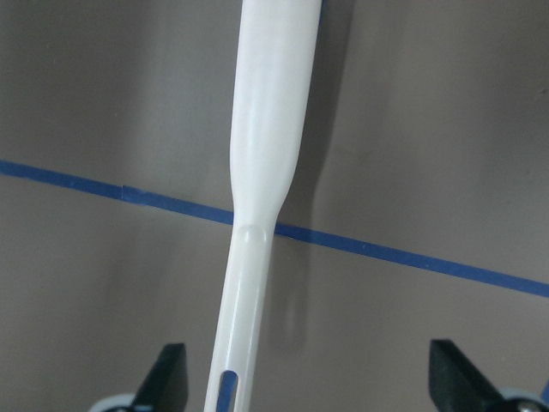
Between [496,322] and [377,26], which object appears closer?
[377,26]

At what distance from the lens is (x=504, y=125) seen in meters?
0.26

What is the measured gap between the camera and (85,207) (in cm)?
28.1

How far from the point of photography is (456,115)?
0.840ft

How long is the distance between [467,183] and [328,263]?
0.359ft

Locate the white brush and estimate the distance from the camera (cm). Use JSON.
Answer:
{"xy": [266, 129], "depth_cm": 20.7}

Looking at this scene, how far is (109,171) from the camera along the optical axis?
0.899 feet

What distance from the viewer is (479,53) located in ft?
0.81

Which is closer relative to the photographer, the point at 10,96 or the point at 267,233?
the point at 267,233

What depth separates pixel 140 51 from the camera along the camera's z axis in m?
0.25

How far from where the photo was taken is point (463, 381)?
0.12m

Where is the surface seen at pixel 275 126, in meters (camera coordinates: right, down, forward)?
(-0.002, -0.040, 0.206)

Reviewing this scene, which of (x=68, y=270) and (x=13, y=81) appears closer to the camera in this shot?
(x=13, y=81)

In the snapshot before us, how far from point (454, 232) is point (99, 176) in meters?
0.25

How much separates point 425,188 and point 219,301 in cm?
16.9

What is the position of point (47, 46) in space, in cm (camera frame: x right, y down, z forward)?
(-15.0, -10.1, 25.4)

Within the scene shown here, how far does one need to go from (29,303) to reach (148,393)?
0.25 metres

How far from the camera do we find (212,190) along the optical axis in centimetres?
27.5
